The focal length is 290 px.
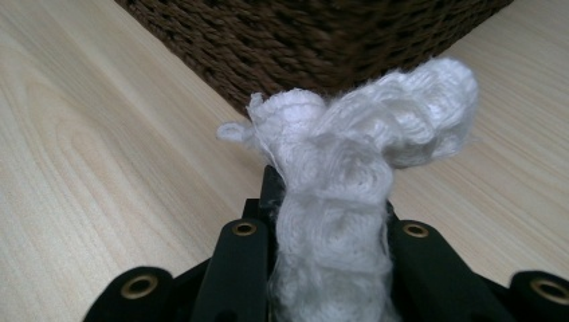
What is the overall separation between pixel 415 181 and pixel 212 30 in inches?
5.56

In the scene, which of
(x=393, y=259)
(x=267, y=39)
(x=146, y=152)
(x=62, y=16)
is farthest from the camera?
(x=62, y=16)

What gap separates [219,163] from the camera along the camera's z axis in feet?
0.536

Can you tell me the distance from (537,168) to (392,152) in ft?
0.568

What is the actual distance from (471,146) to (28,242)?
25.0 centimetres

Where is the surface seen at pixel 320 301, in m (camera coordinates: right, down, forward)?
(0.008, 0.030, 0.062)

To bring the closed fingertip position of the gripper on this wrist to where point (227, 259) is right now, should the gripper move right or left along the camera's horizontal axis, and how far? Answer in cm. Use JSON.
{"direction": "left", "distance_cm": 2.1}

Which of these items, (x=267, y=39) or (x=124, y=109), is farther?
(x=124, y=109)

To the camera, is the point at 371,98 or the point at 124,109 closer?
the point at 371,98

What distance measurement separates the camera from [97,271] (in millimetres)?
130

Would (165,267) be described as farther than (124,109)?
No

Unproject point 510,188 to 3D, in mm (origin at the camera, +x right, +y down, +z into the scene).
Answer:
(137, 17, 175)

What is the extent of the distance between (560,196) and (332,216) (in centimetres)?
19.0

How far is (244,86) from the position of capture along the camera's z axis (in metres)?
0.165

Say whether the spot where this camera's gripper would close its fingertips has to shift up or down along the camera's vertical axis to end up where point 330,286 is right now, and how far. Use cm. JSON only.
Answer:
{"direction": "down", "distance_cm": 2.1}

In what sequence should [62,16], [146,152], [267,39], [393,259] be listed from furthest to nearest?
1. [62,16]
2. [146,152]
3. [267,39]
4. [393,259]

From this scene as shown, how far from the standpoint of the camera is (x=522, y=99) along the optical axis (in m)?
0.217

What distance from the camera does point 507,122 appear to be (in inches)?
7.98

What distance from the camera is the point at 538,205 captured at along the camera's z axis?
171mm

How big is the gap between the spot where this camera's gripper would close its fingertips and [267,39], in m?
0.065

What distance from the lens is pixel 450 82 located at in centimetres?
7.7

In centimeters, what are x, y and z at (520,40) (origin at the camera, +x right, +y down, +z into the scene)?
(20.8, -10.6, 25.5)

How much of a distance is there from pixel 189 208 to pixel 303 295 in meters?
0.100

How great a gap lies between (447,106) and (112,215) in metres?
0.150

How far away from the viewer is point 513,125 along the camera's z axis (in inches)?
7.94

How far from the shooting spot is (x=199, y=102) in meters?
0.183

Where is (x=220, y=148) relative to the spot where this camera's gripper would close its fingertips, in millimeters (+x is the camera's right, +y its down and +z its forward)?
(-45, -14, 56)
